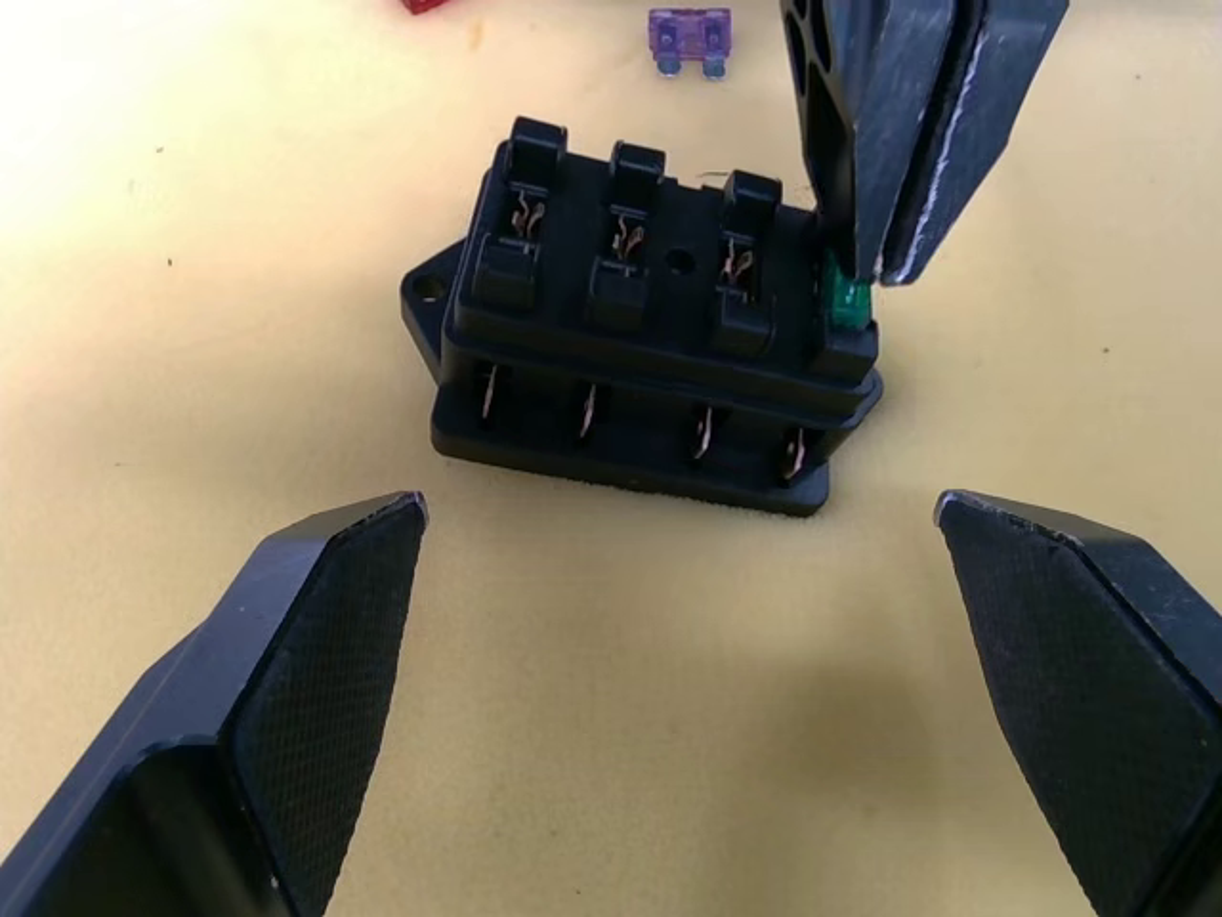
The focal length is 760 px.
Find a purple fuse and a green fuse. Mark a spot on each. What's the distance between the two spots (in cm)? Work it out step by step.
Purple fuse: pixel (680, 33), depth ≈ 16.0 cm
Green fuse: pixel (842, 297), depth ≈ 9.7 cm
Offset in the image plane ≈ 7.1 cm
Depth offset = 16.0 - 9.7 = 6.3 cm
Distance = sqrt(offset in the image plane^2 + depth offset^2) = sqrt(7.1^2 + 6.3^2) = 9.5 cm
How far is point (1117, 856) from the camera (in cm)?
6.6
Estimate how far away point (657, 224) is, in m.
0.108
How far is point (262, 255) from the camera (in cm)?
13.5
